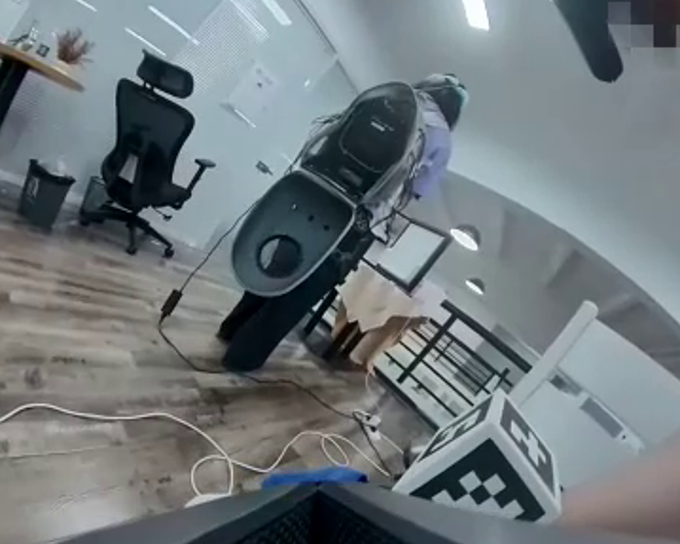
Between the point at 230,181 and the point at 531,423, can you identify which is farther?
the point at 230,181

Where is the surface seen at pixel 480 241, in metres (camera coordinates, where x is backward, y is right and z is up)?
(-4.434, 2.205, 0.539)

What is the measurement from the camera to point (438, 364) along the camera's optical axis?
108.68 inches

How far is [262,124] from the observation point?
258.5 centimetres

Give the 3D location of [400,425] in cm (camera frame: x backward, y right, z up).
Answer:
(-185.8, 46.3, -109.3)

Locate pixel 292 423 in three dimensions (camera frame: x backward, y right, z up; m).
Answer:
(-1.086, -0.199, -0.640)

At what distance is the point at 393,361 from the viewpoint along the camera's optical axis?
2759mm

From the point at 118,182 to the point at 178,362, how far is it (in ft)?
4.02

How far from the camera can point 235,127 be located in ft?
7.93

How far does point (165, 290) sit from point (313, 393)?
1.02 meters

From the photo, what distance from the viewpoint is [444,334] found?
8.517ft

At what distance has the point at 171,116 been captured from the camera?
1301 millimetres

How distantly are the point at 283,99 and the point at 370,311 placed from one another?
2166 millimetres

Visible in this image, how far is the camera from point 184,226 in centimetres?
249.1

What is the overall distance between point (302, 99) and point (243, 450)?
301.6cm

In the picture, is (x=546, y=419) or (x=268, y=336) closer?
(x=546, y=419)

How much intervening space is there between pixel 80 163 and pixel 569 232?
156.56 inches

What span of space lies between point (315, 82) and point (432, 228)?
195.9 centimetres

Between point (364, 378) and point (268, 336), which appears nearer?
point (268, 336)

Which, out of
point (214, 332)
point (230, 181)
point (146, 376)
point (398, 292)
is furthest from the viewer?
point (230, 181)

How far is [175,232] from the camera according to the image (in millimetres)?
2438

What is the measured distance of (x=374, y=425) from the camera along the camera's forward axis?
61.23 inches

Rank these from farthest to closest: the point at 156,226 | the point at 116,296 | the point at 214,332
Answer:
the point at 156,226
the point at 214,332
the point at 116,296
